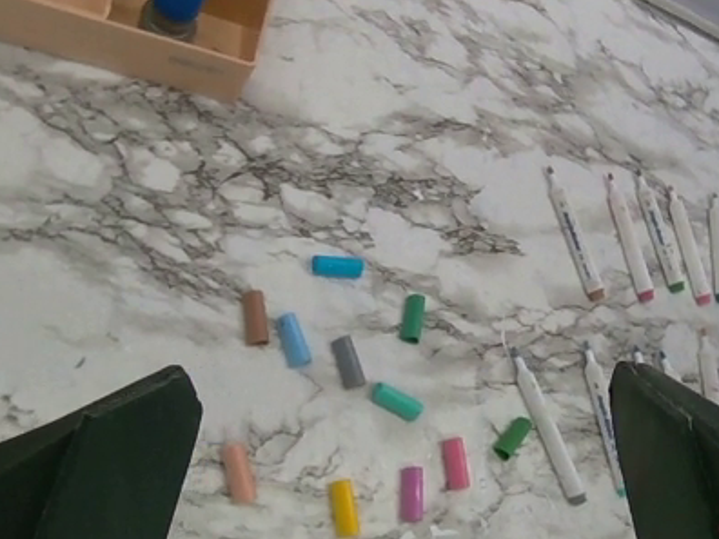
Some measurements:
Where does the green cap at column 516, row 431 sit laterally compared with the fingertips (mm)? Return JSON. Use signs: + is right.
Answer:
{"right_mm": 60}
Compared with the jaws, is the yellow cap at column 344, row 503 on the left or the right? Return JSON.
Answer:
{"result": "left"}
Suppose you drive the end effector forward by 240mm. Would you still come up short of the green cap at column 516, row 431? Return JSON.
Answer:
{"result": false}
